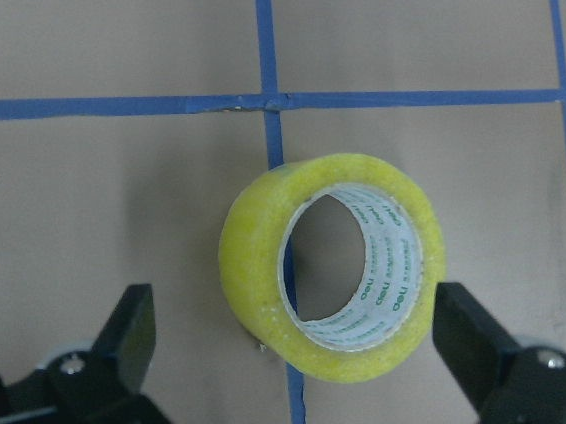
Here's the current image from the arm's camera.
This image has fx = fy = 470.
* **Wrist camera up/down from the gripper's centerline toward the roll seen at (356,344):** down
* **gripper advance to level with the roll seen at (356,344):** 6 centimetres
* **the roll seen at (356,344) offset left or right of the fingertips:** right 4 centimetres
